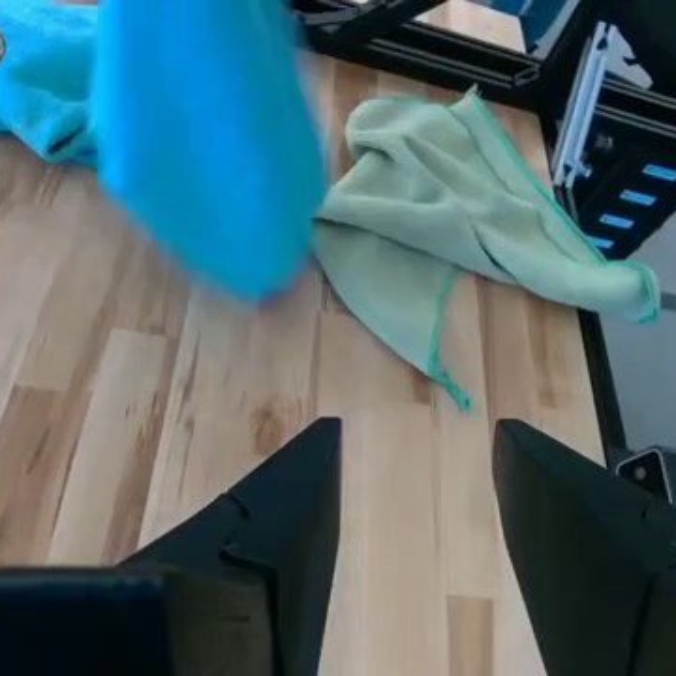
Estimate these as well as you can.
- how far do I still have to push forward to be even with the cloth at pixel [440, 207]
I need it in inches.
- Around 15.6 inches forward.
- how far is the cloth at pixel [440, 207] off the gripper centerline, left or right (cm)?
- That's 4.2 centimeters right.
